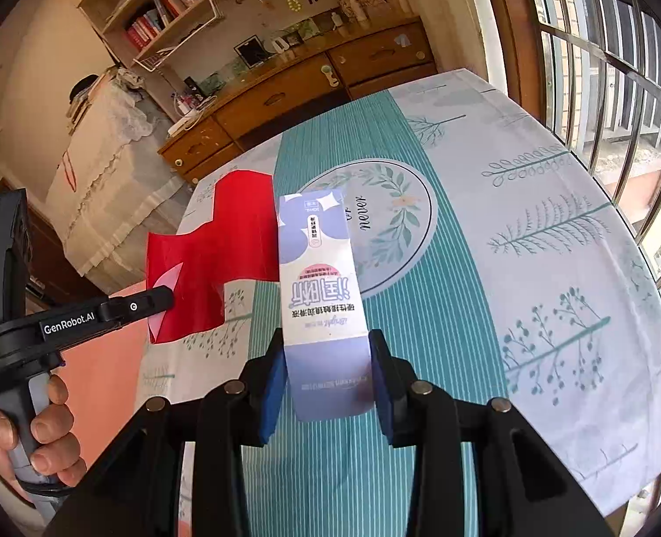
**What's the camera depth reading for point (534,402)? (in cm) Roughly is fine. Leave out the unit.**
13

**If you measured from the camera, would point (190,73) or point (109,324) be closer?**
point (109,324)

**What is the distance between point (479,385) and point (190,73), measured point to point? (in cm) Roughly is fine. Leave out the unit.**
171

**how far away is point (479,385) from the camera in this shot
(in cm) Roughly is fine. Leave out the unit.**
16

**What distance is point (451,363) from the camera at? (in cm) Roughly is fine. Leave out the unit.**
18

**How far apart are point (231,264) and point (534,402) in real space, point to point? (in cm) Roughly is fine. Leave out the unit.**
22

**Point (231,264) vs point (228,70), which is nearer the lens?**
point (231,264)

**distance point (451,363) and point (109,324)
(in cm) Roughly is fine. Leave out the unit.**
24

